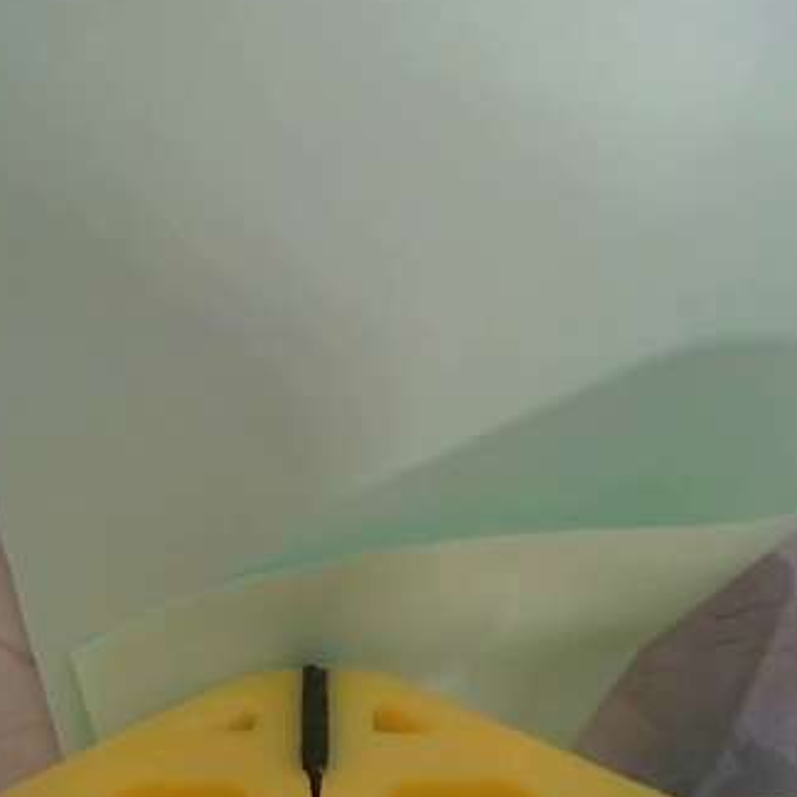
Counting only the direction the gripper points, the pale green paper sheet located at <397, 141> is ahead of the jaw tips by 1.1 centimetres.
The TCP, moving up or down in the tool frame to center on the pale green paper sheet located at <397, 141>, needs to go 5.4 centimetres up.
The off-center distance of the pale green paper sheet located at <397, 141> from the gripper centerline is 0.7 centimetres to the right.
